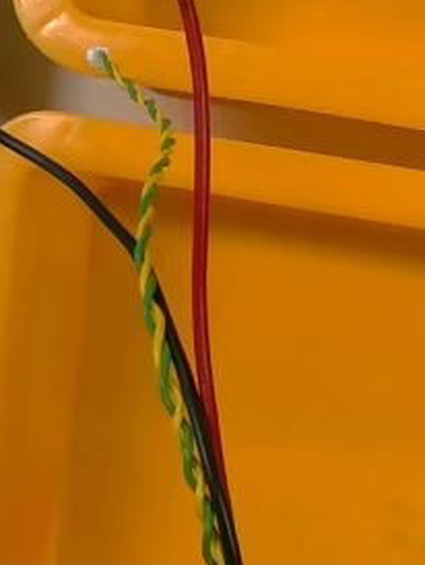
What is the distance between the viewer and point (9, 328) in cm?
23.9

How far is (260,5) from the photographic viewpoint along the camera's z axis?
0.918 ft

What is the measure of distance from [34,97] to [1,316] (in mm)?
98

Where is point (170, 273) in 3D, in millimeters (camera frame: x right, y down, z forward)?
(-15, -3, 288)

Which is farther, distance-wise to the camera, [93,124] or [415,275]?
[415,275]

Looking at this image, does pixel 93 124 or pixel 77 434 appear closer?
pixel 93 124

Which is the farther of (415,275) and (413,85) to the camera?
(415,275)

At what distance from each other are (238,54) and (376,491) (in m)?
0.163

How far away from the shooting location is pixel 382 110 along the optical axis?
0.705 feet

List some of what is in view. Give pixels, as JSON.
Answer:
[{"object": "cables", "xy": [203, 337]}]

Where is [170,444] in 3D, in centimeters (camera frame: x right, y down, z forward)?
(-1.6, 6.1, 30.2)

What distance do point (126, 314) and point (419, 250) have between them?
0.107 metres

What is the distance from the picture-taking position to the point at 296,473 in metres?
0.295

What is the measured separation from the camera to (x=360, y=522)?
0.293 metres

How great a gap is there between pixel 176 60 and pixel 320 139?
0.073m

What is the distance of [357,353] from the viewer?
287 mm

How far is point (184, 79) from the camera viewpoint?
0.221 metres

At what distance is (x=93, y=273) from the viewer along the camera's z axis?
29.8cm
